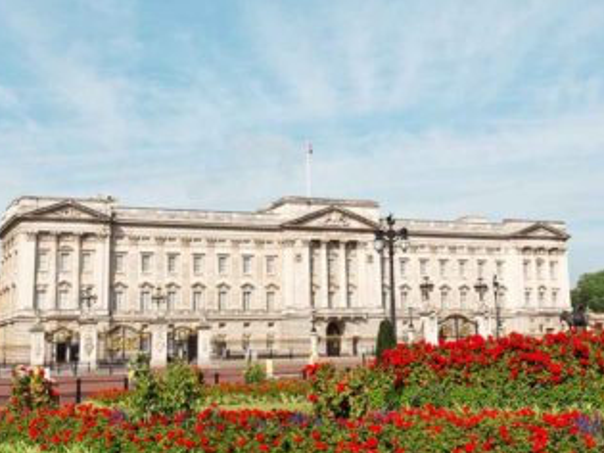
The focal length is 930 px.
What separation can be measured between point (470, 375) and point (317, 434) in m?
6.97

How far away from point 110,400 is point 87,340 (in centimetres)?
3544

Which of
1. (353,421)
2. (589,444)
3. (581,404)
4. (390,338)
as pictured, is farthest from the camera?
(390,338)

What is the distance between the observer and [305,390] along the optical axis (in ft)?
93.0

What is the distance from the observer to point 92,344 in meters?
61.1

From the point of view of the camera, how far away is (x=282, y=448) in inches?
487

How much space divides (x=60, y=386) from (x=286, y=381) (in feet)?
36.3

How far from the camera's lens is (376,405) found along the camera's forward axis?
1839 centimetres

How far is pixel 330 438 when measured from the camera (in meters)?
12.2

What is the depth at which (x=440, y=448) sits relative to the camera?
11342mm

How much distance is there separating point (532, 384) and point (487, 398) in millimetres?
890

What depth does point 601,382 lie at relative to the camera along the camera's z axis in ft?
55.6

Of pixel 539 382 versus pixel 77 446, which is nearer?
pixel 77 446

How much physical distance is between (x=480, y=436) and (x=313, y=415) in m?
3.70

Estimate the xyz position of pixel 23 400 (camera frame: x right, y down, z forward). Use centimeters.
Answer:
(-528, 327, 1820)

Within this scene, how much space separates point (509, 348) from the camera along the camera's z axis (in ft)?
60.8

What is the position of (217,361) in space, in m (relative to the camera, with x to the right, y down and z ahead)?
(-5.25, 8.41, 59.41)

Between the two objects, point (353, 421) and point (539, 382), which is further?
point (539, 382)

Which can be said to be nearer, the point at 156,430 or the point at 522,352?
the point at 156,430

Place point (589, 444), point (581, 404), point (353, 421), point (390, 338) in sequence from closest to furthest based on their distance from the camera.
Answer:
point (589, 444) → point (353, 421) → point (581, 404) → point (390, 338)

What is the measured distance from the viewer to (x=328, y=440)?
1218 cm

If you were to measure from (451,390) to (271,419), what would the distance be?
613 cm

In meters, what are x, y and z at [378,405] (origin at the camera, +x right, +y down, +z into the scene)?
(1.51, 3.47, 18.40)
